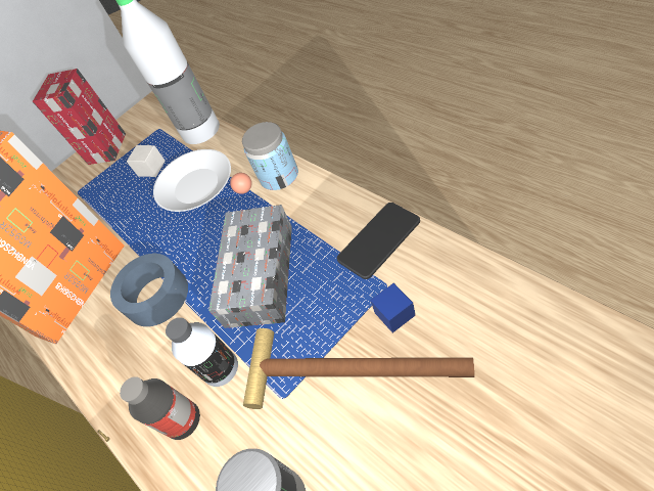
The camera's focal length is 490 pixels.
farther from lens, the plate located at (191, 180) or point (231, 284): the plate located at (191, 180)
dist the bottle located at (201, 352) to the box located at (80, 116): 62.7cm
nearer to lens (the bottle located at (201, 352) / the box located at (80, 116)): the bottle
point (187, 76) depth (from camera): 94.5cm
spatial distance point (606, 454) to the plate located at (191, 180): 81.2cm
range to point (84, 55): 111.0cm
